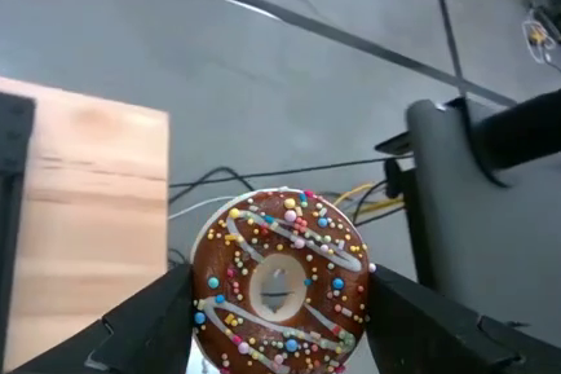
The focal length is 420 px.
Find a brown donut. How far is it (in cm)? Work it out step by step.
Position in the image: (278, 229)
Edge pixels: (194, 289), (367, 289)
Size in the image = 367 - 194 = 173 px
True size ≈ 4.0 cm
Depth = focal length · true size / size in the image = 420 · 4.0 / 173 = 9.7 cm
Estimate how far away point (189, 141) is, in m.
1.398
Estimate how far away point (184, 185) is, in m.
1.344
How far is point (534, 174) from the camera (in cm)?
39.6
